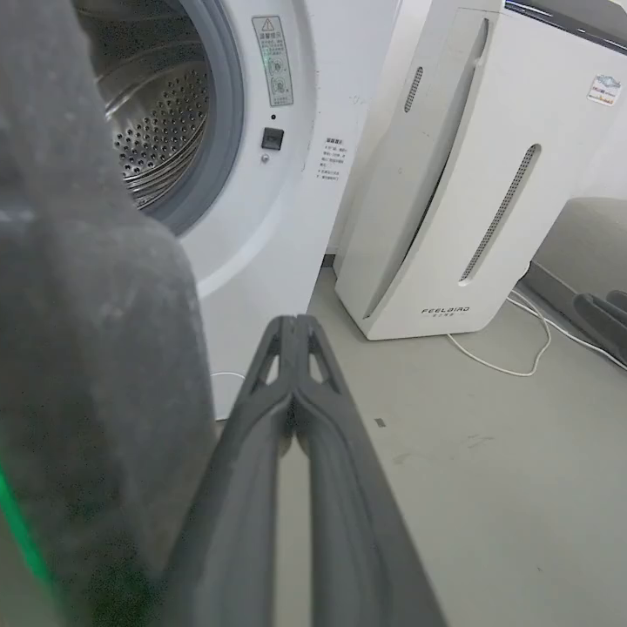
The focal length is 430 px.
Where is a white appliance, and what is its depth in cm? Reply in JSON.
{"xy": [522, 68], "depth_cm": 65.5}
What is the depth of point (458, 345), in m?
1.072
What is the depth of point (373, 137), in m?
1.034
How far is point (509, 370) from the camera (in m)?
1.029
